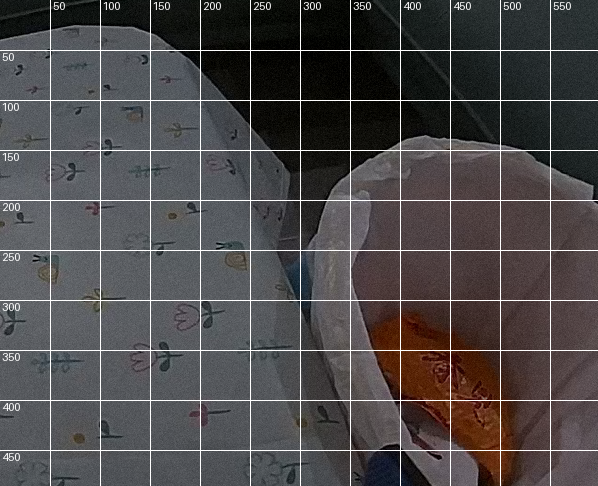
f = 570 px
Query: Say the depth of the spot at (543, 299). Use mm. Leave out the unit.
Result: 407
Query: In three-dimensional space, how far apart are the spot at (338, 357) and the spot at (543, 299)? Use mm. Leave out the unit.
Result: 241
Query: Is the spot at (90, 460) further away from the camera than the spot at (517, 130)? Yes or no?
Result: No.
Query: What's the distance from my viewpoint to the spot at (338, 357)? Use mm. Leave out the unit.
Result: 237
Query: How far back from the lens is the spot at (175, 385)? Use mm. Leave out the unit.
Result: 249
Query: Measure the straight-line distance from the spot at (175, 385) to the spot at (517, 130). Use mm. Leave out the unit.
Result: 533
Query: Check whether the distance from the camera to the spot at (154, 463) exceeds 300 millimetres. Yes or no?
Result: No.
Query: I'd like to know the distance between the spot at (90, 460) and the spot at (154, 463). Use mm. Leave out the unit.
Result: 28
